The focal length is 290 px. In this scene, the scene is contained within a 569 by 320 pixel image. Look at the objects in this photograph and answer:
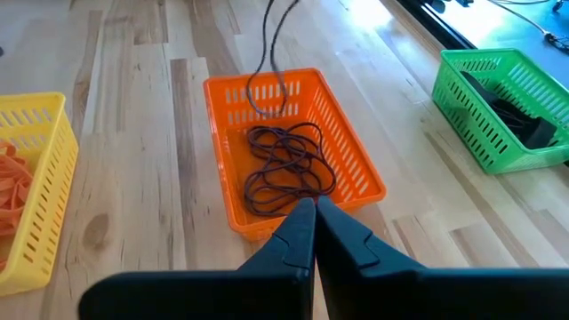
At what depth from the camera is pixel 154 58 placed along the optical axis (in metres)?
0.363

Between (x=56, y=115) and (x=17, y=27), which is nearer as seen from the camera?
(x=56, y=115)

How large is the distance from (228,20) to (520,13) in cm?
324.9

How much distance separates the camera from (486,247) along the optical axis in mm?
251

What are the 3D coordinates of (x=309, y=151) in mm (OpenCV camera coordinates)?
(20, -9, 290)

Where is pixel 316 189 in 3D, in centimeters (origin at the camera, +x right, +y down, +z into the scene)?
(2.3, 2.6, 25.9)

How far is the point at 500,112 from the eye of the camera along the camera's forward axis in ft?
1.085

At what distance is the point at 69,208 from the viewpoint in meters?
0.235

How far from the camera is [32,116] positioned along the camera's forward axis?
236 millimetres

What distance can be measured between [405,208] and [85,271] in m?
0.265

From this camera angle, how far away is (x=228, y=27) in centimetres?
42.3

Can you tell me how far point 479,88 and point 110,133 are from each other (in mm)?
402

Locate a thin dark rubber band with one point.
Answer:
(272, 50)

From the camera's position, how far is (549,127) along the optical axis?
30.7 cm

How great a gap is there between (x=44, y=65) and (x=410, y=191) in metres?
0.431

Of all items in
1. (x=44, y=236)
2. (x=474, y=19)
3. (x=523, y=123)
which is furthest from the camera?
(x=474, y=19)

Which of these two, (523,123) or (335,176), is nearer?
(335,176)

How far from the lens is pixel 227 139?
0.290 m
